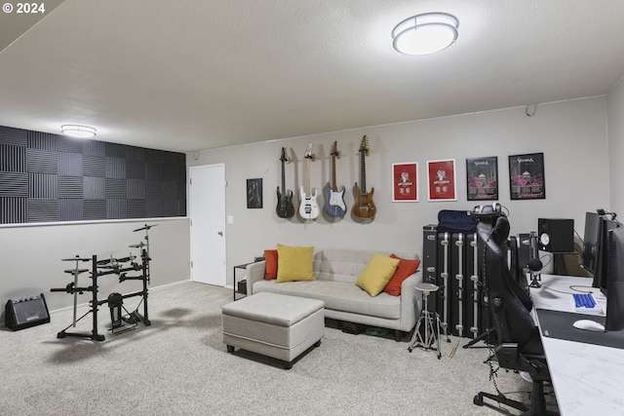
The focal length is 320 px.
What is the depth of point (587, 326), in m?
1.684
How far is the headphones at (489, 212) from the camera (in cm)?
207.8
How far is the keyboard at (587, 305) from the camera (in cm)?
206.4
